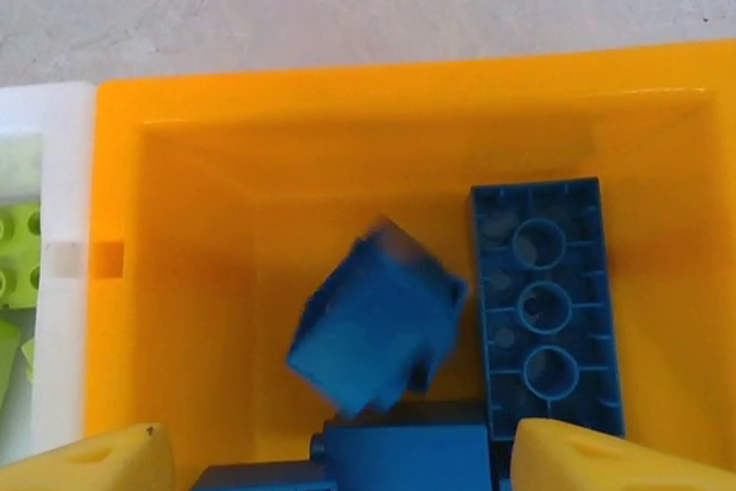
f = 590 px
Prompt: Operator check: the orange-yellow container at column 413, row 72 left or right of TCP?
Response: right

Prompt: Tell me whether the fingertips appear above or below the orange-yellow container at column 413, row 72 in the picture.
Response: below

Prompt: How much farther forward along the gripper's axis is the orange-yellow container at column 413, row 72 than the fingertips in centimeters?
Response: 4.0

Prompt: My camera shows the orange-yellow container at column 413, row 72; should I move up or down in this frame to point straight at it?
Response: up

